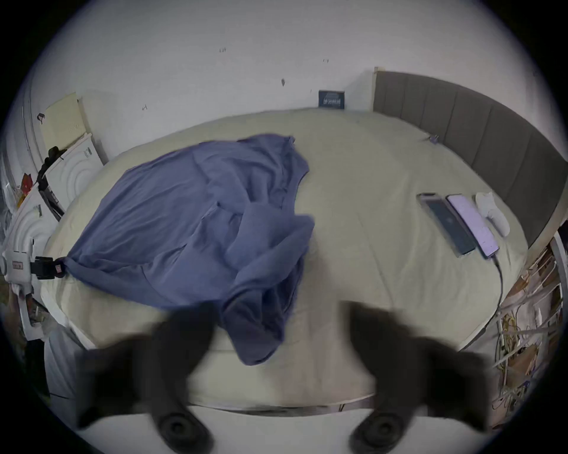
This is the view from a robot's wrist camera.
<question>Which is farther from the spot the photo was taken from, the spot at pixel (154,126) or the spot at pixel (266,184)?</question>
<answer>the spot at pixel (154,126)</answer>
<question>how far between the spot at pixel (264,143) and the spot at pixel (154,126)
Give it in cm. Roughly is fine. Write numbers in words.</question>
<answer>one hundred fifteen centimetres</answer>
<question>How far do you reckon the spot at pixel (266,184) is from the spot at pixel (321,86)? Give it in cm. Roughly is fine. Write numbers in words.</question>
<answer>one hundred one centimetres</answer>
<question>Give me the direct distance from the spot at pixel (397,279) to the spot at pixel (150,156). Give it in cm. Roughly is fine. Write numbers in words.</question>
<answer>seventy-nine centimetres</answer>
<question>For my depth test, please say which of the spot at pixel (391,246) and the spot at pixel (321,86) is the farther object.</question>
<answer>the spot at pixel (321,86)</answer>
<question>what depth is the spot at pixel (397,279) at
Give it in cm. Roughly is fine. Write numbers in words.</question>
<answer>fifteen centimetres</answer>
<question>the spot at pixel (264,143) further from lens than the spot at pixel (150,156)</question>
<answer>no</answer>
